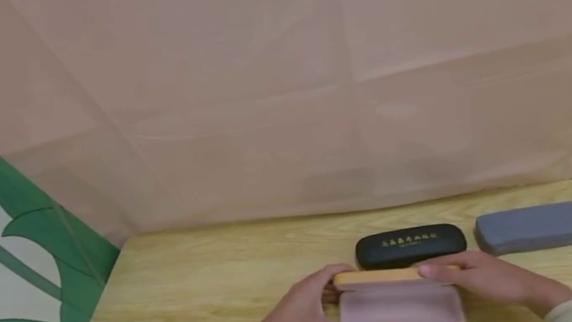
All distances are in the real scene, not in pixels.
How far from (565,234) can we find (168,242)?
0.644m

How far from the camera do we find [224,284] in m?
0.620

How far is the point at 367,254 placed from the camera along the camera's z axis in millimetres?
571

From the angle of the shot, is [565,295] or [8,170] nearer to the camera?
[565,295]

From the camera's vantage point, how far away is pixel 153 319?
598 millimetres

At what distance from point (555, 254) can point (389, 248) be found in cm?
22.7

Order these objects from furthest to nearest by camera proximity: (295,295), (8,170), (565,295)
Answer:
1. (8,170)
2. (295,295)
3. (565,295)

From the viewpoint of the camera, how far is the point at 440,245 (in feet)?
1.801

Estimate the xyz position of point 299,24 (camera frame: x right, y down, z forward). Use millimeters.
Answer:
(15, -155, 436)

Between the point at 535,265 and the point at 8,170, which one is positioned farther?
the point at 8,170

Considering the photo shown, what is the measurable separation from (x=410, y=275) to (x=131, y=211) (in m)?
0.479

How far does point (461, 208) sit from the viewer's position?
633 millimetres

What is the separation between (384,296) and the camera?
1.721ft

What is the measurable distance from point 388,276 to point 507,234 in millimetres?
195

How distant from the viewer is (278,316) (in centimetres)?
46.2

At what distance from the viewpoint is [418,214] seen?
644 mm

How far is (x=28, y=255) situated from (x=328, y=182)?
44.1 centimetres

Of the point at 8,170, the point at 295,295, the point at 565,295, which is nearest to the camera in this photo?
the point at 565,295

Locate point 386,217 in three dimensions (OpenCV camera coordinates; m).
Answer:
(0.170, 0.106, 0.660)

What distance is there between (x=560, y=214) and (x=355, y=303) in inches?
12.52

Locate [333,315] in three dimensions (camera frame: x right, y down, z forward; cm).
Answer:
(6.6, 23.7, 52.5)

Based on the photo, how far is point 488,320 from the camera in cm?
47.6
